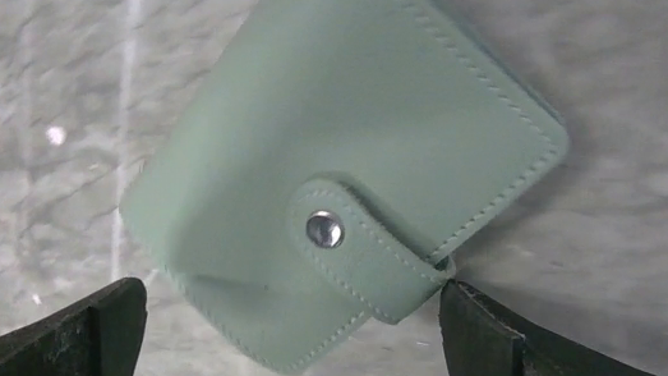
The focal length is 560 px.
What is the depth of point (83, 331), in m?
0.11
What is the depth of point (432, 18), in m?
0.12
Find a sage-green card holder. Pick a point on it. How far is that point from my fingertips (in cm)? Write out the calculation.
Where the fingertips would meet: at (291, 296), depth: about 14.9 cm
Sage-green card holder: at (360, 140), depth: about 12.9 cm
Ahead = object depth - fingertip depth = 12.9 - 14.9 = -2.0 cm
Right of the fingertips: about 1.7 cm
Down from the fingertips: about -3.9 cm
Straight-line distance = sqrt(ahead^2 + right^2 + down^2) = sqrt((-2.0)^2 + 1.7^2 + (-3.9)^2) = 4.7 cm
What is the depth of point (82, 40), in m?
0.17
